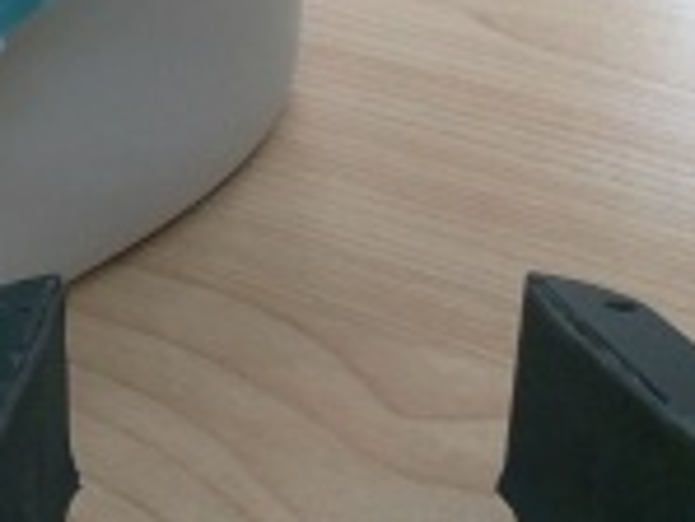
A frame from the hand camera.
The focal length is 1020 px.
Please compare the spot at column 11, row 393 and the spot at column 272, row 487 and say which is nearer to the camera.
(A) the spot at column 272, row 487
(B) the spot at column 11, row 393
(B) the spot at column 11, row 393
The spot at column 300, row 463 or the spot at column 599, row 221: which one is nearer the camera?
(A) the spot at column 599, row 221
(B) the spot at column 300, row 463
(B) the spot at column 300, row 463
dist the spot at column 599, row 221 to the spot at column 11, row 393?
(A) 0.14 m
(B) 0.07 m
(A) 0.14 m
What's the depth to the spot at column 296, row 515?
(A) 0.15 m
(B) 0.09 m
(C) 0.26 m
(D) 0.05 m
(A) 0.15 m
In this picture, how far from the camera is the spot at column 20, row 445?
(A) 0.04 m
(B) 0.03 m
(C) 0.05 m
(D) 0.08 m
(D) 0.08 m
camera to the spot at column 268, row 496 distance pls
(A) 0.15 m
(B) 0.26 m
(A) 0.15 m
